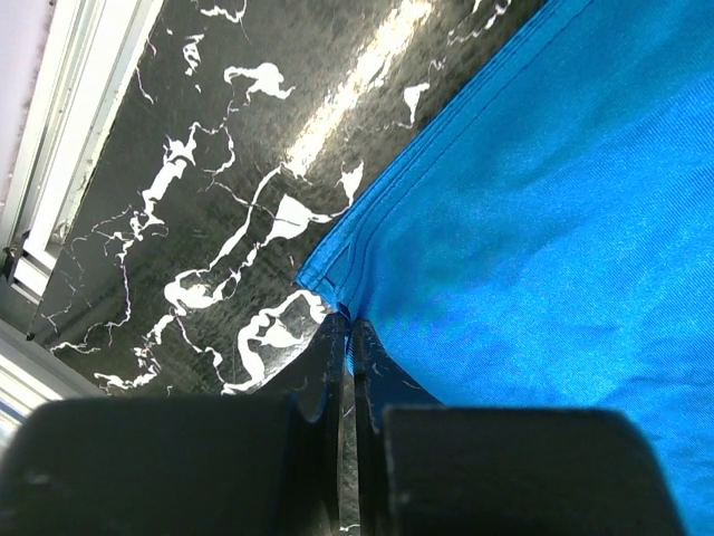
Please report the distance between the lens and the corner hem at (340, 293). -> around 163 millimeters
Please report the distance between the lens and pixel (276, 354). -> around 206 millimeters
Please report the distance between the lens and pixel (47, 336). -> around 253 millimeters
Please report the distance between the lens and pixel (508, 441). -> around 33 millimeters
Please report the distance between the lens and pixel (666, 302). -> around 141 millimeters
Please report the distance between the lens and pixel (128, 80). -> around 150 millimeters
